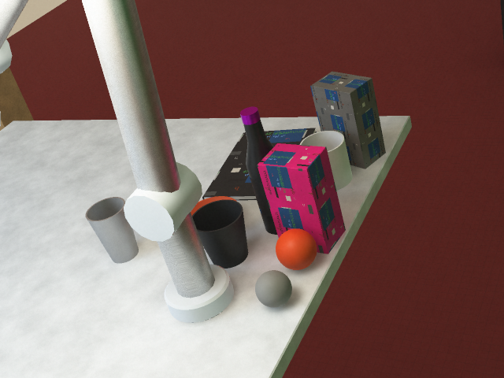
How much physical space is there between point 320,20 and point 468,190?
7.694 feet

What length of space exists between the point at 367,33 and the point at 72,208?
3255mm

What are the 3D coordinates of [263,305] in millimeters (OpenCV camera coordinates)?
(18, 182, 1126)

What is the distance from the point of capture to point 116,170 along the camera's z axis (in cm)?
164.6

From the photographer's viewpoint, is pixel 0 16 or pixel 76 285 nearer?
pixel 0 16

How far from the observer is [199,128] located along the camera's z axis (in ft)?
5.635

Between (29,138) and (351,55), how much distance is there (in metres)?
2.655

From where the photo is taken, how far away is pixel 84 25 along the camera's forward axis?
245.03 inches

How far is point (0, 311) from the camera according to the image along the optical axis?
129.6 cm

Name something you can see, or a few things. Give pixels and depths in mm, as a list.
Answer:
- ball (273, 288): 1082 mm
- box (350, 115): 1327 mm

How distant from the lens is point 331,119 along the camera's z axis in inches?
54.07

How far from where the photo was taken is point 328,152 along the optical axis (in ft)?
4.275

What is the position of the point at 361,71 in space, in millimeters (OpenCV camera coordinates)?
(608, -651, 4012)

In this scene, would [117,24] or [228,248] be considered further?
[228,248]

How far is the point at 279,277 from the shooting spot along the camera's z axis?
1.091 metres

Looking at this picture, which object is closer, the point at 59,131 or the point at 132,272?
the point at 132,272

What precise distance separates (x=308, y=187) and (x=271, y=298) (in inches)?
7.14

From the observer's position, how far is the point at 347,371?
222.1 centimetres
